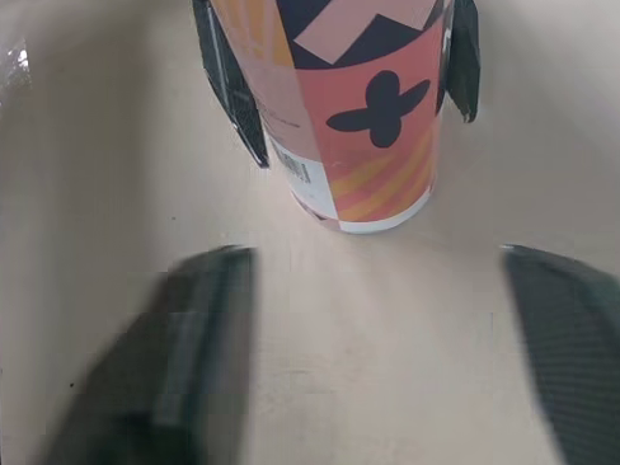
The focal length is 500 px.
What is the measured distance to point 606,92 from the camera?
21.8 cm

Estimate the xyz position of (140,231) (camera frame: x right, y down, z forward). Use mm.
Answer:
(-75, 0, 223)

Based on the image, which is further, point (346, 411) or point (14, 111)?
point (14, 111)

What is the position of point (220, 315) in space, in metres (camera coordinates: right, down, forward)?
(-0.013, 0.012, 0.072)

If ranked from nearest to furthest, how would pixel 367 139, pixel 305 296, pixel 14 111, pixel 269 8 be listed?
pixel 269 8 → pixel 367 139 → pixel 305 296 → pixel 14 111

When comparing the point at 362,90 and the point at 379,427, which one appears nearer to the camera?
the point at 362,90

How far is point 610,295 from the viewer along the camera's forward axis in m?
0.071

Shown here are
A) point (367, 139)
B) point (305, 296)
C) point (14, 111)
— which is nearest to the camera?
point (367, 139)

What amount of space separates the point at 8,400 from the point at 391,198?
0.558ft

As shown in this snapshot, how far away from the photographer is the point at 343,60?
0.111m

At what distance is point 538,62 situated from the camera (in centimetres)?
23.0

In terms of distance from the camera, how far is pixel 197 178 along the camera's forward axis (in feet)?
0.756

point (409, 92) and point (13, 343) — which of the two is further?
point (13, 343)

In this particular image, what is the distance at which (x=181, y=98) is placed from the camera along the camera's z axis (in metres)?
0.252

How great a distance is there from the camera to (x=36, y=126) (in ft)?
0.859

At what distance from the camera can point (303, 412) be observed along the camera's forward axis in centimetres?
18.2

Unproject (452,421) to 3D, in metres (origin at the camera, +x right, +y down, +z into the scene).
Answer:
(0.050, 0.066, 0.172)

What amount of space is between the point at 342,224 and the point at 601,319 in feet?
0.416

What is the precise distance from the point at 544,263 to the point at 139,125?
0.702ft

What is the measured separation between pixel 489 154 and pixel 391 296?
0.252 feet

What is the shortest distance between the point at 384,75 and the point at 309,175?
0.173 ft

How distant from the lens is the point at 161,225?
22.3cm

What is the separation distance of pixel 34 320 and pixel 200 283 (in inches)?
6.92
